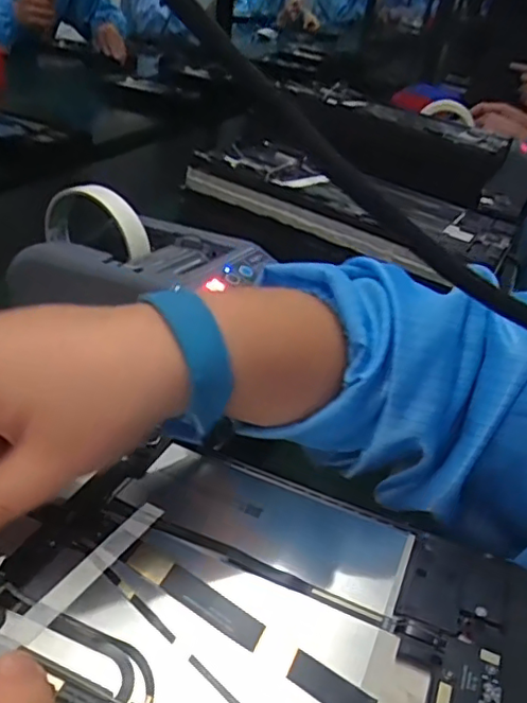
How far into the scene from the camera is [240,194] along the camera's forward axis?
1.556ft

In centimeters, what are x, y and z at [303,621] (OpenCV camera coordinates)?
(1.6, 10.5, 22.2)

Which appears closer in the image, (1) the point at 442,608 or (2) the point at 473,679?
(2) the point at 473,679

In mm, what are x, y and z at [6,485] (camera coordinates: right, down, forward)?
(-91, 48, 208)

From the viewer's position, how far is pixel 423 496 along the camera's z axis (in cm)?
30.2

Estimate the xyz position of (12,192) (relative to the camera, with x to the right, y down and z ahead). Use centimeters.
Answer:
(-40.5, -24.8, 101.9)

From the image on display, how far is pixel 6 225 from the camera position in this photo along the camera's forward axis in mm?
1042

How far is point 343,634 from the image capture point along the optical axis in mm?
219

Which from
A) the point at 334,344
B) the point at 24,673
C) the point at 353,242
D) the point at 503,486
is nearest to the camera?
the point at 24,673

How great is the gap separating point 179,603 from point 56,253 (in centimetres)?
26.6

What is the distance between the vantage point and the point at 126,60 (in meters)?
1.90

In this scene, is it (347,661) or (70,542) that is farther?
(70,542)

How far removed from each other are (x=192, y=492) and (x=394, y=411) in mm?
100

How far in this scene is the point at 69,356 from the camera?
0.686ft

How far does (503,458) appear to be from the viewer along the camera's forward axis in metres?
0.28

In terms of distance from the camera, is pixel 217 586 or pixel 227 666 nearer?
pixel 227 666

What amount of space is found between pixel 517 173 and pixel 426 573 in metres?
0.84

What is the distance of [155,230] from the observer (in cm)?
45.7

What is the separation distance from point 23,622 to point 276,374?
135 mm

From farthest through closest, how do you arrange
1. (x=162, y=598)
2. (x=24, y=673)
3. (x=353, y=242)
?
(x=353, y=242) > (x=162, y=598) > (x=24, y=673)

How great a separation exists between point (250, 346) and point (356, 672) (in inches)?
5.12

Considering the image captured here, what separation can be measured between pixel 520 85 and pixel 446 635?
1791 mm

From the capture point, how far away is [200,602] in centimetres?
22.4
